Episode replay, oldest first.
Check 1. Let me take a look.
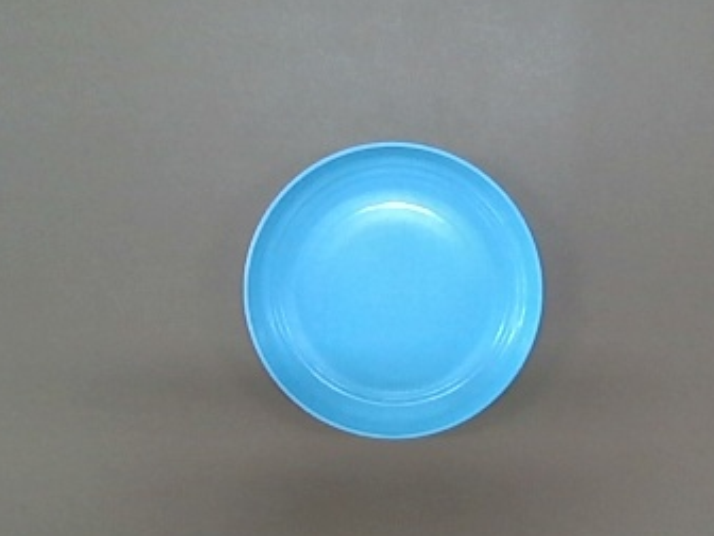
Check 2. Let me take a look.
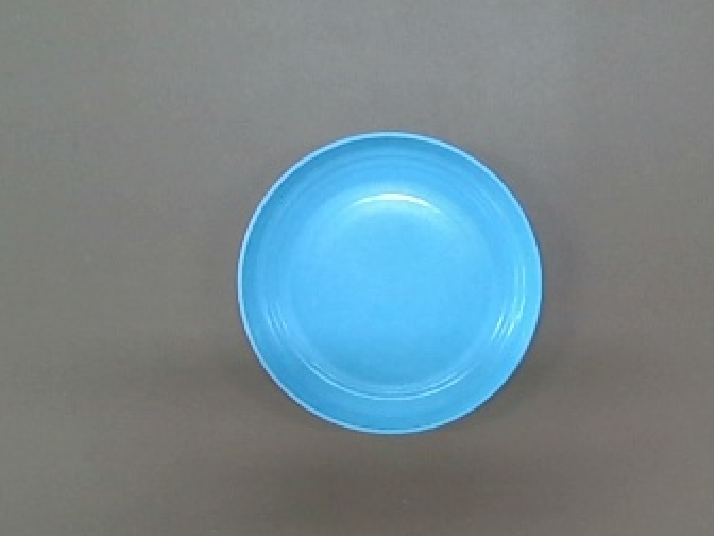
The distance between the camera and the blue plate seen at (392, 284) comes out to 55.4 cm.
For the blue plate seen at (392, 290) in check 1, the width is 19.8 cm.
